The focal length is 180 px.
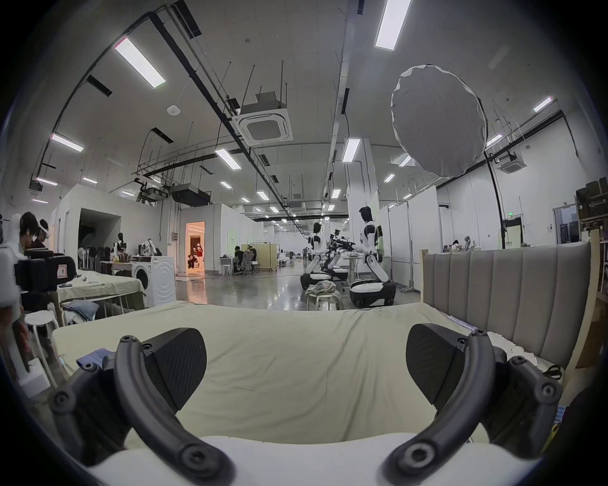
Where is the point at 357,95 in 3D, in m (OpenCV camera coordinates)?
(1.484, -4.122, 3.783)

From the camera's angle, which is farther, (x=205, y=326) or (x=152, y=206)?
(x=152, y=206)

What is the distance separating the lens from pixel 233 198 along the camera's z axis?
782.2cm

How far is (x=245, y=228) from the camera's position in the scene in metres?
7.88

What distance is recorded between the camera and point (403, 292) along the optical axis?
3.08 m

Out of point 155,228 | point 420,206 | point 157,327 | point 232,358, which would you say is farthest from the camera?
point 155,228

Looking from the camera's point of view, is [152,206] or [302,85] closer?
[302,85]

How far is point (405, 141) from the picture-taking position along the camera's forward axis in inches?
45.76

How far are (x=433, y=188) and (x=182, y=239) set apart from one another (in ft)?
27.81

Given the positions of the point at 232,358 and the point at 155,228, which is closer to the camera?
the point at 232,358

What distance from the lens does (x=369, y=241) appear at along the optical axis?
255.3 centimetres

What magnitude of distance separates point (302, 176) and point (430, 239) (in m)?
6.59

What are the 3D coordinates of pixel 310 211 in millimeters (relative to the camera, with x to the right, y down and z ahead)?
(325, -1475, 8363)

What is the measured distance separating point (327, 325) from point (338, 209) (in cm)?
758.0

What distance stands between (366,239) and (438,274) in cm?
176.0

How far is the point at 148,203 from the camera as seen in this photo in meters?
5.52

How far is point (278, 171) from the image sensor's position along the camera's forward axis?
7596mm

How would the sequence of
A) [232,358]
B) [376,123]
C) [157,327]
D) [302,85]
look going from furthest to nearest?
[376,123], [302,85], [157,327], [232,358]

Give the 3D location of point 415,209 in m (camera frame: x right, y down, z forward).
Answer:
(2.066, -0.630, 2.900)

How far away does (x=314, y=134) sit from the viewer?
5.78m

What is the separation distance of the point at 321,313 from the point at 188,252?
7516mm

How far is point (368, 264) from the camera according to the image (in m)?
2.69

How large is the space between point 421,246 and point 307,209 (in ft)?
20.12
